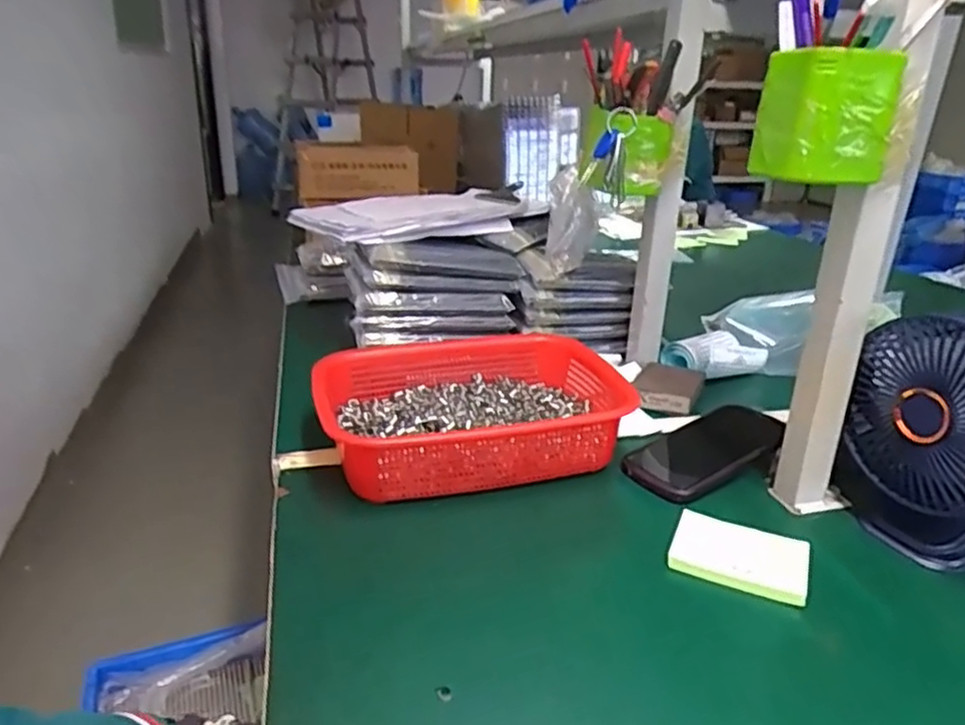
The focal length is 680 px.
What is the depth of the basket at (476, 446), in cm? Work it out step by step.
Opposite edges: (321, 428), (640, 397)
Real size ≈ 31.3 cm
Size in the image = √((640 − 321)² + (428 − 397)²) = 321 px
Depth = focal length × real size ÷ size in the image = 680 × 31.3 ÷ 321 = 66.3 cm
